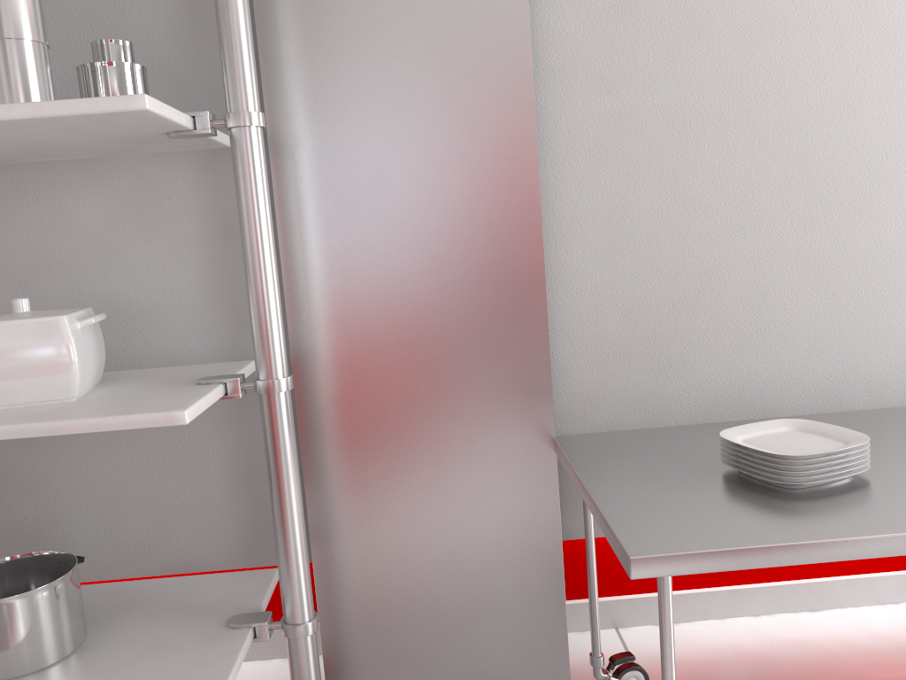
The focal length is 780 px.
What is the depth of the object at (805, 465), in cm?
148.1
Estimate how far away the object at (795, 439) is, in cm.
147.7
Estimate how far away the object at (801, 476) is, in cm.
148.4
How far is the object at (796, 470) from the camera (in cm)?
148.2
